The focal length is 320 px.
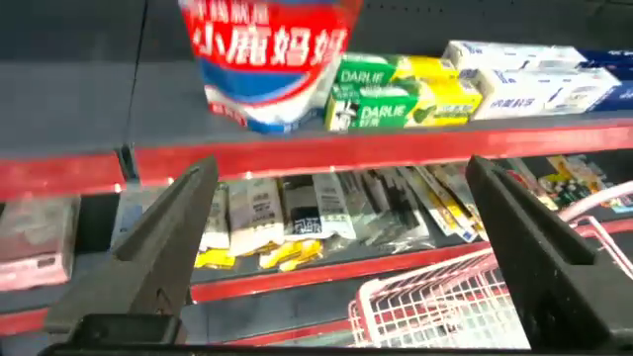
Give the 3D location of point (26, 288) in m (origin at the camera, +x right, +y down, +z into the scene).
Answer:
(-0.521, 0.198, 0.594)

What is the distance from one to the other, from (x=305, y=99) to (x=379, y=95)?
0.084 metres

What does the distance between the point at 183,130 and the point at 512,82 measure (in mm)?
395

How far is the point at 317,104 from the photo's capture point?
13.96 inches

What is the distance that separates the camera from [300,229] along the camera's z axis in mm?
662

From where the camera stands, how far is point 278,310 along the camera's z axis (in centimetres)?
102.0

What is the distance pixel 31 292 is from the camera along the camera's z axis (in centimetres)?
59.4

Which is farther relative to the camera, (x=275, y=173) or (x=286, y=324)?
(x=286, y=324)

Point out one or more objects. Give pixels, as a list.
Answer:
- white wire cart (446, 307)

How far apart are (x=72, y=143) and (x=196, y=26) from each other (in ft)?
0.542

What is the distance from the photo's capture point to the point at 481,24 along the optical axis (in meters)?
0.624

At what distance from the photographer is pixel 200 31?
266 mm

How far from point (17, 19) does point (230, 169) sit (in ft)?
1.138

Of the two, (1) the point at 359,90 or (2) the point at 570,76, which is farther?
(2) the point at 570,76

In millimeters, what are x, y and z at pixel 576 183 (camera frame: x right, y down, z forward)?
(880, 14, 1085)

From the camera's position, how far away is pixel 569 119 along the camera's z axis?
1.544 feet

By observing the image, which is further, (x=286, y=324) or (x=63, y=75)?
(x=286, y=324)

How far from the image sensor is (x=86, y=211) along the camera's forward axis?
0.694 m
